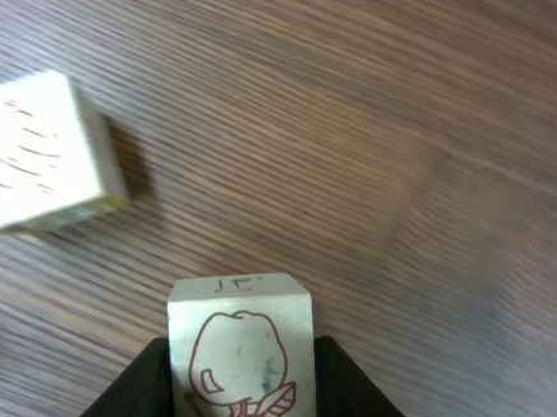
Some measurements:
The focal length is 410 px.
how far away is the surface at column 357, row 89 from the camera in this shot
a) 13.3 cm b) 26.1 cm
Answer: a
Work out how far the surface at column 296, row 14 is from the camera's viewpoint.
a) 6.5 cm b) 3.3 cm c) 13.1 cm
Answer: c
How far from the surface at column 174, row 202 is the surface at column 4, row 76?
a) 6.3 cm b) 4.3 cm
Answer: a
Quick one: depth of the surface at column 174, row 202?
a) 20.9 cm b) 12.2 cm
Answer: b
